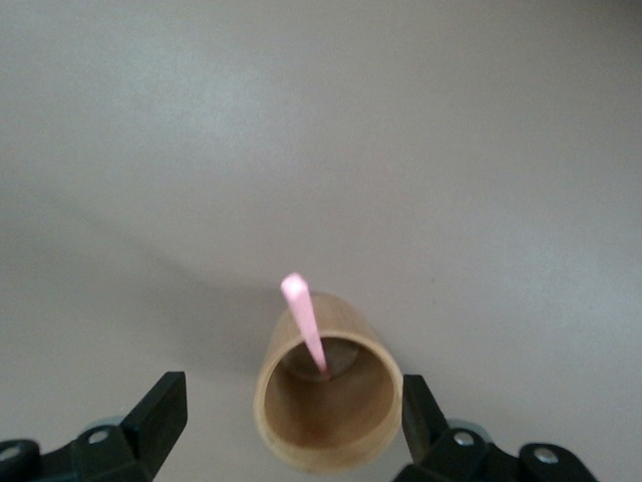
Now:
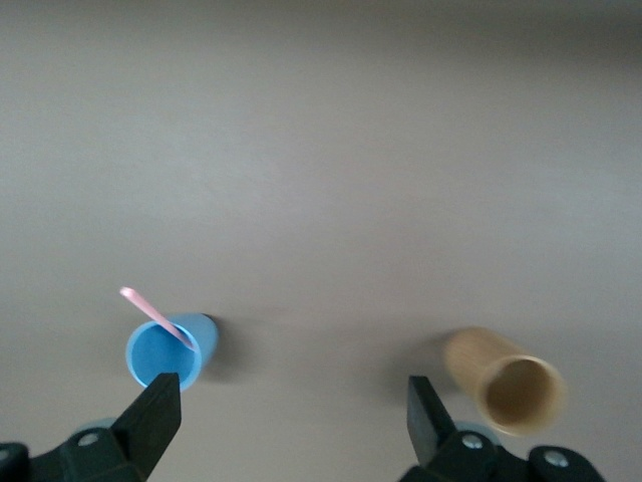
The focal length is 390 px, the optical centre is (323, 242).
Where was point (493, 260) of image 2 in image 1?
[394, 213]
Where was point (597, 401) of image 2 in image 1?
hidden
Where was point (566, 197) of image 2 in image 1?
[526, 171]
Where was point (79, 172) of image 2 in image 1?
out of view
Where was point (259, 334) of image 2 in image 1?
[16, 176]
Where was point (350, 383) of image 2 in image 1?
[122, 302]
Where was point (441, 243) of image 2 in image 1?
[335, 159]
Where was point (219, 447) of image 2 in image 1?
out of view
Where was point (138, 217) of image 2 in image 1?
out of view
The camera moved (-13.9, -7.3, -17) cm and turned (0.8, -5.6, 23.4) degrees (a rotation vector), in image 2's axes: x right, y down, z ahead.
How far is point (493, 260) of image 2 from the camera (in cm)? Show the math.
Match in image 1: (394, 213)
Lens distortion: small
With the camera's turn undone = (394, 213) rotated by (-0.8, 5.6, -23.4) degrees = (416, 184)
Parallax in x = 416 - 493 = -77 px
Pixels from centre = 416 - 323 = 93 px
Depth = (focal length * move right - pixels from centre * move ahead) / parallax = (390 * (-13.9) - 93 * (-17)) / (-77) = (-5421 - (-1581)) / (-77) = -3840 / (-77) = 49.9 cm
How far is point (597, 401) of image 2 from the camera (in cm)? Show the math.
Match in image 1: hidden, so can't triangulate
Estimated depth: about 49.9 cm
